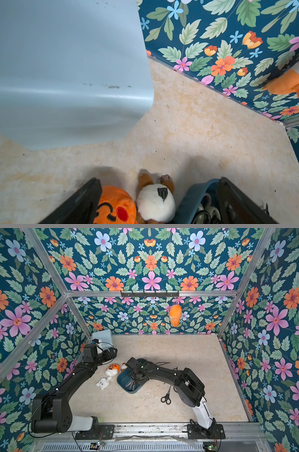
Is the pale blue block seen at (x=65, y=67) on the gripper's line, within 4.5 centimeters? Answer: No
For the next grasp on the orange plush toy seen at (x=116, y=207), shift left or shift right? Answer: Left
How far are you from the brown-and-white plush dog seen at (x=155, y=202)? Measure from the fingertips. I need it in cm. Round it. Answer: 14 centimeters
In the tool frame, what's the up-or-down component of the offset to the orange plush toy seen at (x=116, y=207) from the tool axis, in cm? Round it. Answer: 9 centimeters down
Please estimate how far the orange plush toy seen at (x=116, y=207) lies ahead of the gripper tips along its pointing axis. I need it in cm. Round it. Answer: 3 centimeters
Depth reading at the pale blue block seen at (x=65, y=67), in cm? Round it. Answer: 10 centimeters
